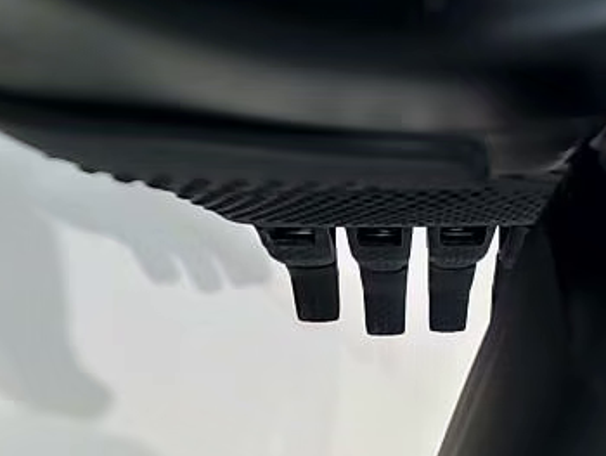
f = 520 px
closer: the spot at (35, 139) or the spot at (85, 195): spot at (35, 139)
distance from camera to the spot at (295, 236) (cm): 12.2
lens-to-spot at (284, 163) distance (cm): 6.9
